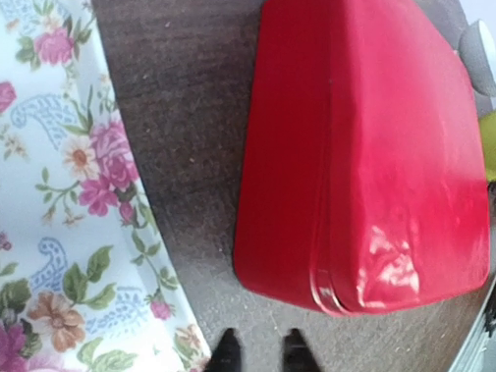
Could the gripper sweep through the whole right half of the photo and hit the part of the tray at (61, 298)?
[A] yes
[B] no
B
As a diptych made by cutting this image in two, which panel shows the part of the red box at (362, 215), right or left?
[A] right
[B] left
A
